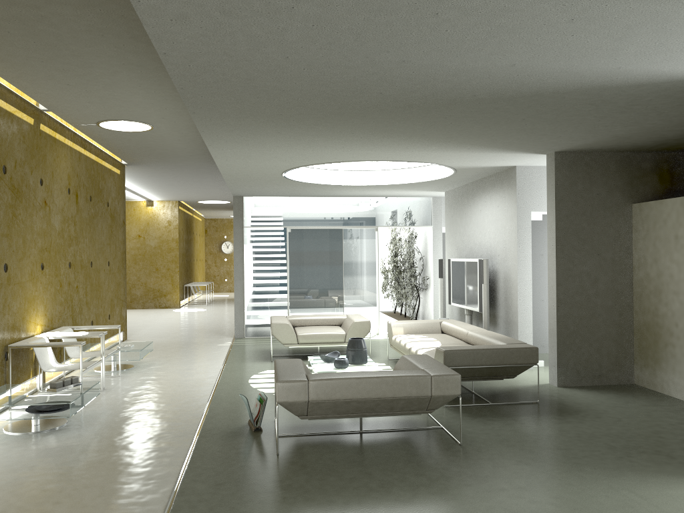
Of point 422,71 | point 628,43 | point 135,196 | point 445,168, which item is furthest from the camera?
point 135,196

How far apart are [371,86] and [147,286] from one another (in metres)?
15.3

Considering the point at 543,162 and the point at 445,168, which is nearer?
the point at 543,162

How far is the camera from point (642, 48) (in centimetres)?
340

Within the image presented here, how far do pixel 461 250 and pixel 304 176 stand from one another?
2970mm

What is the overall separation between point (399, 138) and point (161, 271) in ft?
44.7

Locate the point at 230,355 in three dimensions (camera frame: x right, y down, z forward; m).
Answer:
(-1.75, 1.55, 9.24)

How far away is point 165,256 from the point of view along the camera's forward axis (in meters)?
18.0

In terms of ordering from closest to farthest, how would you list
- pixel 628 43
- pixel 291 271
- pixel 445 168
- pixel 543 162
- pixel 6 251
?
pixel 628 43
pixel 6 251
pixel 543 162
pixel 445 168
pixel 291 271

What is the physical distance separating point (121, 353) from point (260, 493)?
5289 millimetres

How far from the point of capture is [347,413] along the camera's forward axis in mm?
4772

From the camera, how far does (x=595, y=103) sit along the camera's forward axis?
182 inches

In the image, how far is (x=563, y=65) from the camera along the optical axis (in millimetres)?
3684

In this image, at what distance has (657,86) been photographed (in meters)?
4.18

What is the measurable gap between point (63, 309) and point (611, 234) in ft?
22.6

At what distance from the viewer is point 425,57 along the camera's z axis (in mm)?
3506

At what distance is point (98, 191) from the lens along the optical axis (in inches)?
371

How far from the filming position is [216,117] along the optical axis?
4.96 meters

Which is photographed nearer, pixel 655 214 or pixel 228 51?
pixel 228 51

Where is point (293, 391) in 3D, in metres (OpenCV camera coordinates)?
(-0.37, 1.04, 4.56)

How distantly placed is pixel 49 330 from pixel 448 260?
6.11 meters

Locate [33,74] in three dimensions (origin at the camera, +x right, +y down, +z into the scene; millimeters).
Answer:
(-2952, -1739, 5661)

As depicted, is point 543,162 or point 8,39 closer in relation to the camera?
point 8,39
